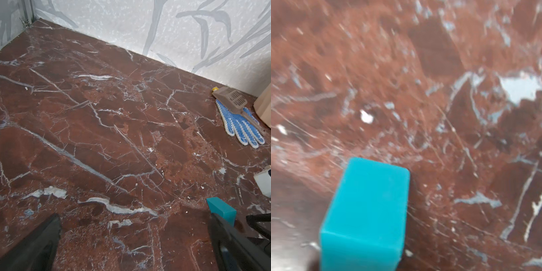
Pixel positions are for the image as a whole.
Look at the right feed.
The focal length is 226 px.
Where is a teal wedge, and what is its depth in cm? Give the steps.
Position in the image: (364, 226)
Edge pixels: (325, 217), (405, 237)
Span in pixels = √((405 − 325)² + (237 − 217)²) = 82 px
Physical span ≈ 3.0 cm
Distance = focal length × physical span ÷ span in pixels = 226 × 3.0 ÷ 82 = 8.3 cm
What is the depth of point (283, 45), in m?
0.116
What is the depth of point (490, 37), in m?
0.115
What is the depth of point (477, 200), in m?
0.108
